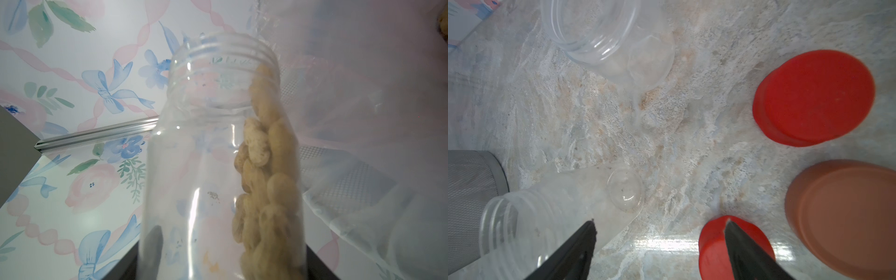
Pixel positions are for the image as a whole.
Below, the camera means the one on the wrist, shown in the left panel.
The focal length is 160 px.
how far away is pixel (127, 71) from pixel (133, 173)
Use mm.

289 mm

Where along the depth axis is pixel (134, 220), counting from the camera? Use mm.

370 mm

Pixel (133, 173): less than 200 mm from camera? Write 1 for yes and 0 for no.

0

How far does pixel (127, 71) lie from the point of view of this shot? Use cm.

47.5 cm

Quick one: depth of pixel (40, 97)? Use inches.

18.4 in

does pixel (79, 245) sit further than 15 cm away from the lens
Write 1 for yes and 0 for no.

1

